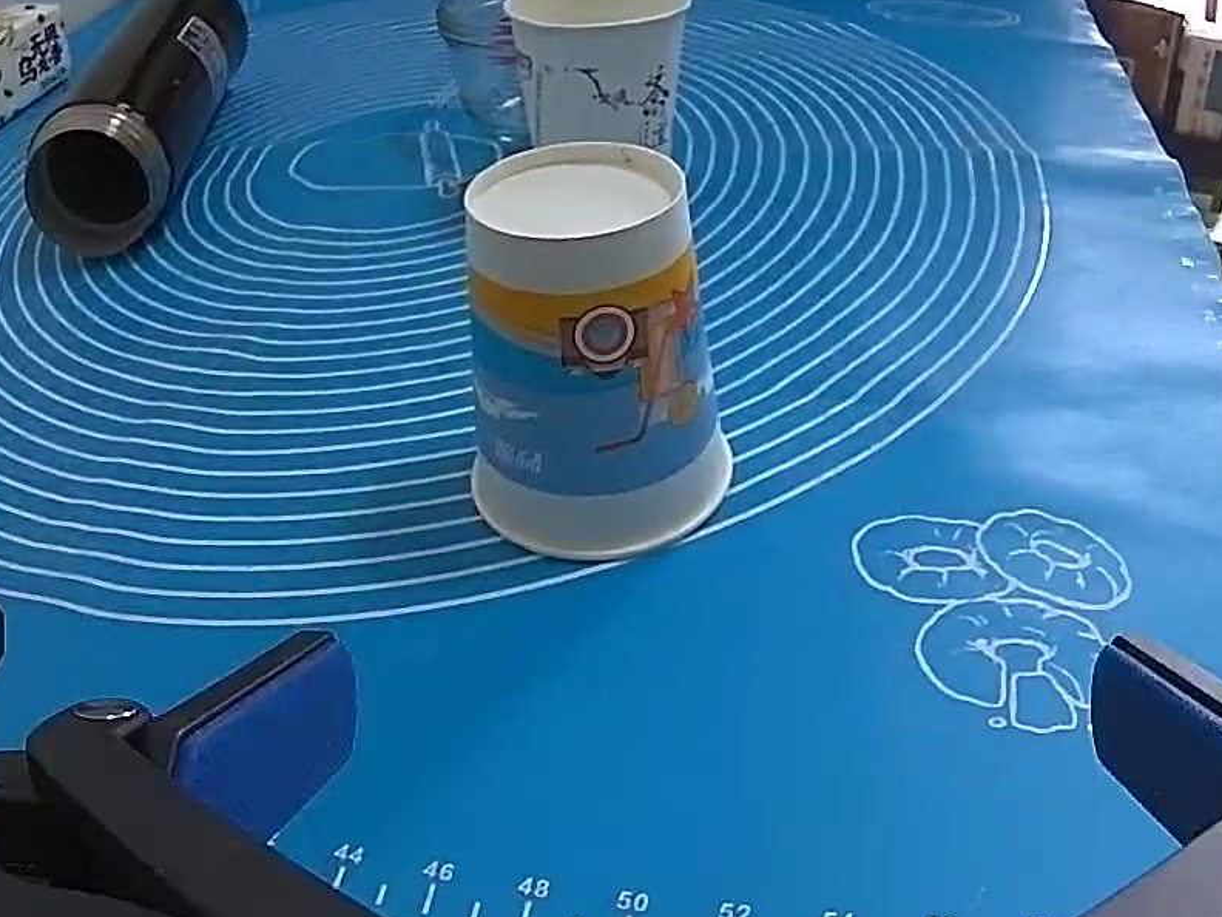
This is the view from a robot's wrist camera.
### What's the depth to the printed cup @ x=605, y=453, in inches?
Somewhere near 10.6 in.

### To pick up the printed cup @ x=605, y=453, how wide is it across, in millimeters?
Maybe 55 mm.

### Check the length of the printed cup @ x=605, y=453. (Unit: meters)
It's about 0.101 m long.

